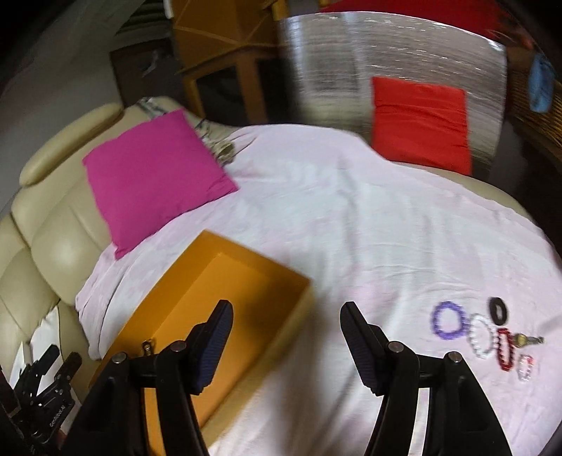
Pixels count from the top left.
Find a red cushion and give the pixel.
(419, 123)
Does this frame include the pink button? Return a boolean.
False
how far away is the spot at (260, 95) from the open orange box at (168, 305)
Roughly 0.875 m in a straight line.
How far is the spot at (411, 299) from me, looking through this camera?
I'd estimate 0.256 m.
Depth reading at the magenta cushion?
Roughly 0.466 m from the viewpoint.
